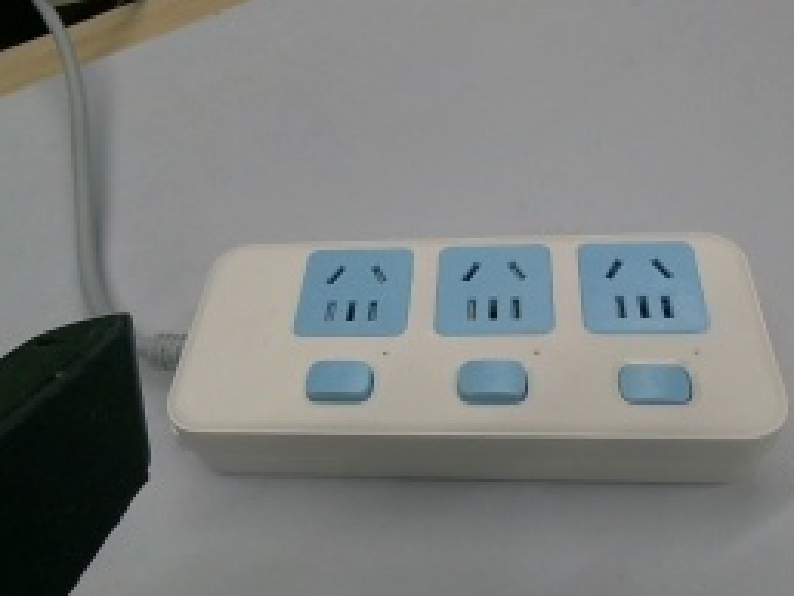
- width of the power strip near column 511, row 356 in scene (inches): 2.8
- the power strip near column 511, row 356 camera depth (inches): 7.2
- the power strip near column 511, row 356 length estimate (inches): 6.4
